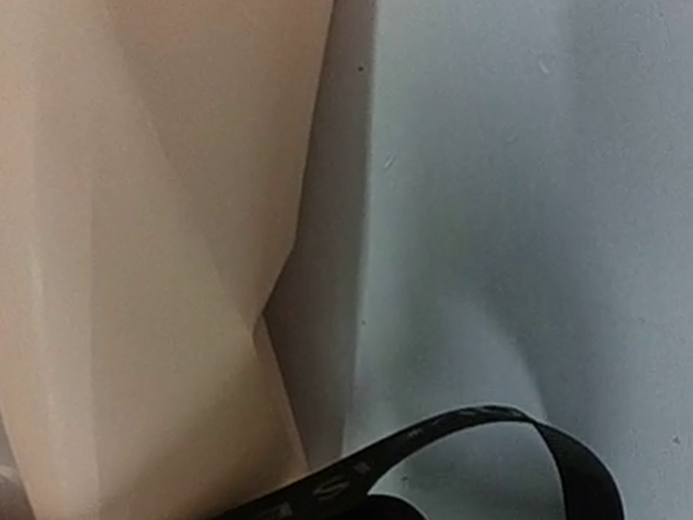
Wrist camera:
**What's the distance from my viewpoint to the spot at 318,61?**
5.3 inches

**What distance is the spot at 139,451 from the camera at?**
4.2 inches

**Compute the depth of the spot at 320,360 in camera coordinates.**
6.2 inches

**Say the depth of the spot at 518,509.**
5.1 inches

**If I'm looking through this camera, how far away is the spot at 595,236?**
4.8 inches

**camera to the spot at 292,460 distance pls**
5.2 inches

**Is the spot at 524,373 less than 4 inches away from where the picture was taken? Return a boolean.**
false

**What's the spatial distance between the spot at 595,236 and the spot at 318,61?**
2.8 inches

